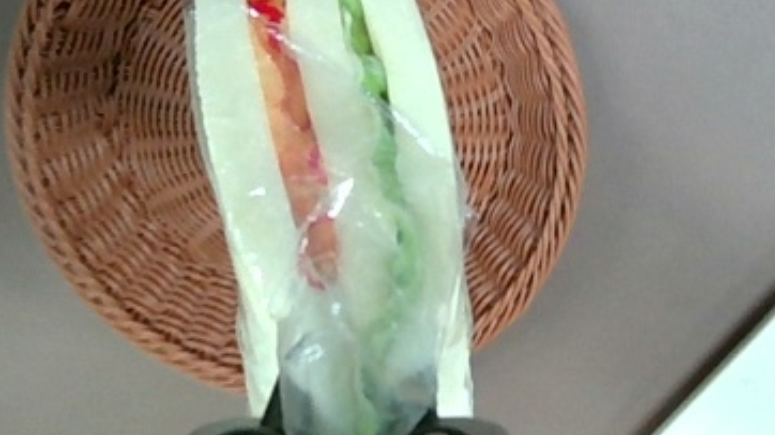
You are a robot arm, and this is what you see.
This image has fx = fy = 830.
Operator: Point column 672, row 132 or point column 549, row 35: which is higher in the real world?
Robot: Point column 549, row 35 is higher.
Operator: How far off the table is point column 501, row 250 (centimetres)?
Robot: Its height is 3.6 cm.
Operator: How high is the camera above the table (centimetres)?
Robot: It's 44.6 cm up.
